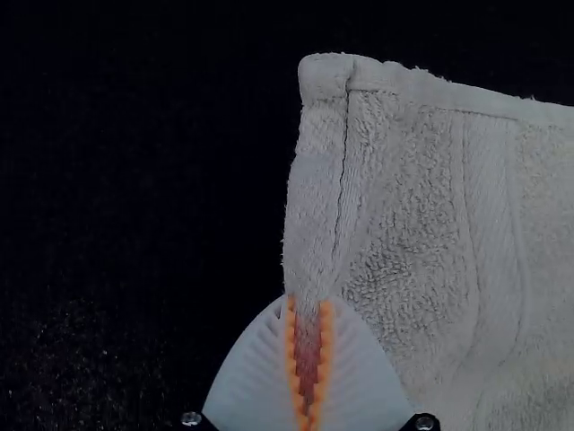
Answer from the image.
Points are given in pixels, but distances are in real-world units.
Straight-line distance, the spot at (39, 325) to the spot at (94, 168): 6 centimetres.
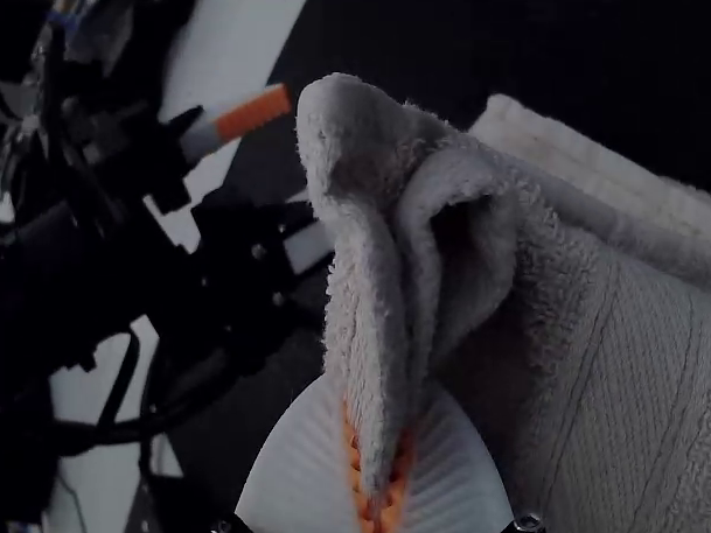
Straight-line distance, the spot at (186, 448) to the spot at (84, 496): 37 centimetres.
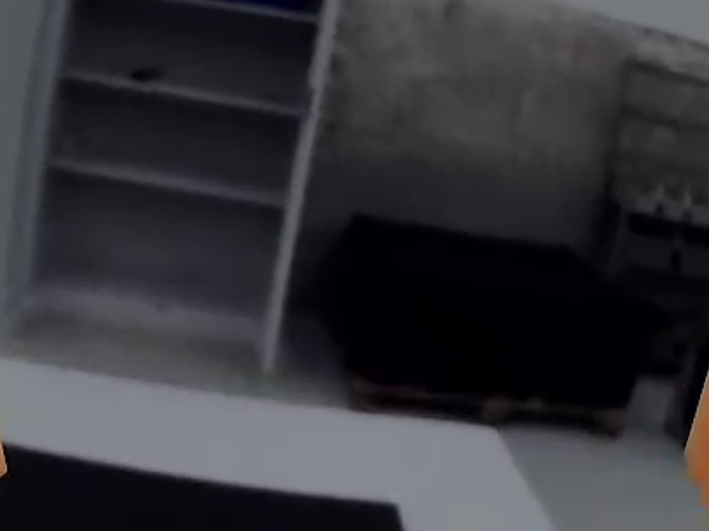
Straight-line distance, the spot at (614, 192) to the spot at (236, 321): 167 centimetres.
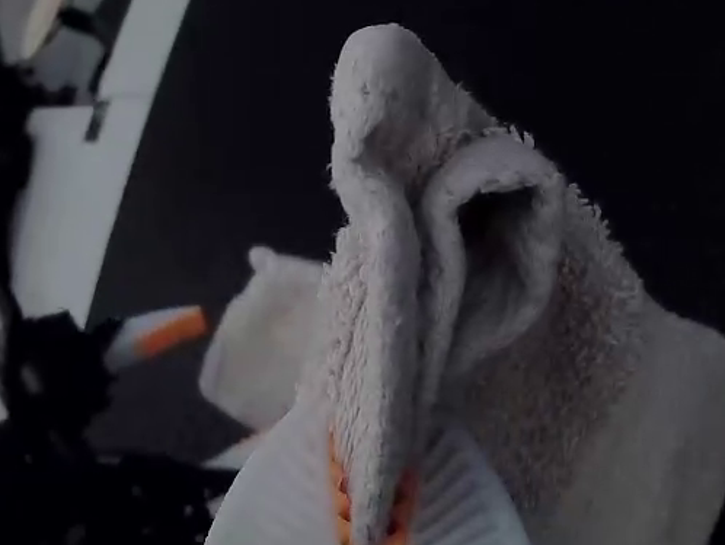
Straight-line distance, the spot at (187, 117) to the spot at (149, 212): 8 centimetres.
